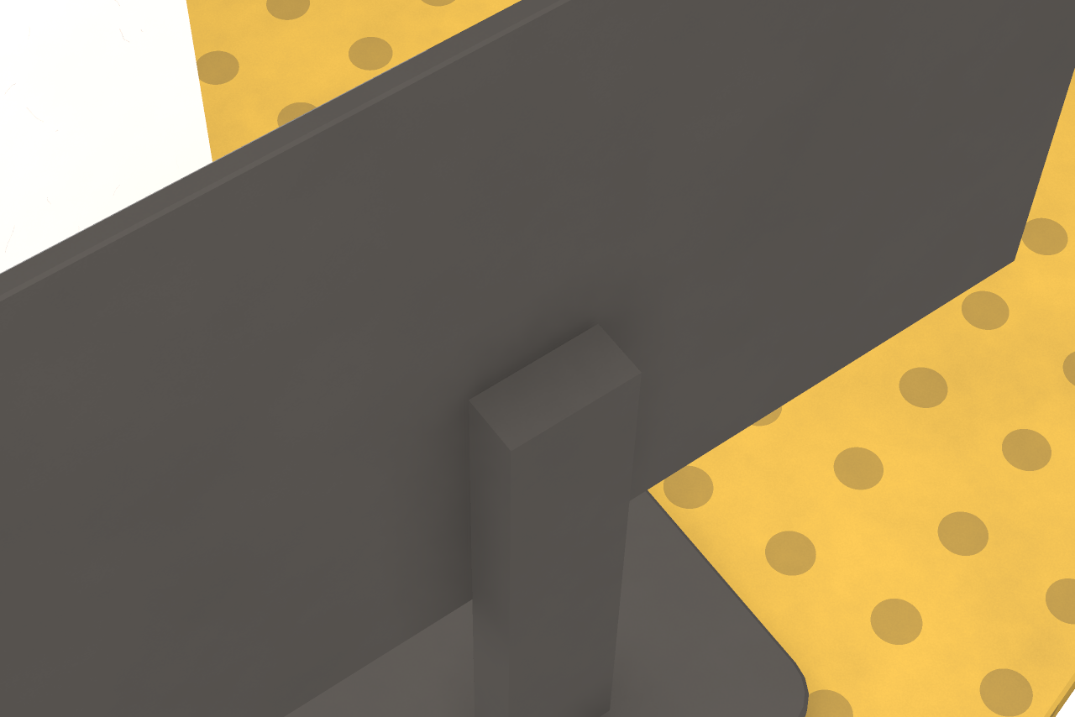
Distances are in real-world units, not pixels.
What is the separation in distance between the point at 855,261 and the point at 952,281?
9.2 cm

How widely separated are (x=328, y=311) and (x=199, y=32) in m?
0.589

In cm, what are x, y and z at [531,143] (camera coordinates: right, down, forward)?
(-0.2, -6.5, 70.1)

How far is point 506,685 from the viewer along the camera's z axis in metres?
0.932

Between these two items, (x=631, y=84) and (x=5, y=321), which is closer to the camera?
(x=5, y=321)

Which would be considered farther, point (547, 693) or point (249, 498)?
point (547, 693)

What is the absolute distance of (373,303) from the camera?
0.711m

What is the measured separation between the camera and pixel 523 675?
930 mm

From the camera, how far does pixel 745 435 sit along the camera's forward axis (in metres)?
1.114

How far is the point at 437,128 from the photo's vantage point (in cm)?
66.5

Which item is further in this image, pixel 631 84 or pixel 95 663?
pixel 95 663

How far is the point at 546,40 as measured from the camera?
66.7 cm

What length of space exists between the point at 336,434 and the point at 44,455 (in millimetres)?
120

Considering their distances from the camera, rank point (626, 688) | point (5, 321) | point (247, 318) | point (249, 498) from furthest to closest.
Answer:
1. point (626, 688)
2. point (249, 498)
3. point (247, 318)
4. point (5, 321)

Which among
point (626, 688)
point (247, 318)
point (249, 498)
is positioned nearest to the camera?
point (247, 318)

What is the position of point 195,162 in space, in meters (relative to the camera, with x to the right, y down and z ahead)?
(-0.155, -0.089, 1.051)

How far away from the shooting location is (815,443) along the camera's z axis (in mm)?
1112

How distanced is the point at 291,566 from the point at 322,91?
0.480 m

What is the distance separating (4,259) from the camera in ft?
3.276

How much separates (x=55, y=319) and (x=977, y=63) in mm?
383

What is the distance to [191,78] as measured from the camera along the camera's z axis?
3.308ft

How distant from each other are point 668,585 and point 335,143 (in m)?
0.463

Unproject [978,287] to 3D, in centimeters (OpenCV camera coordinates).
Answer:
(22.2, -3.6, 116.5)
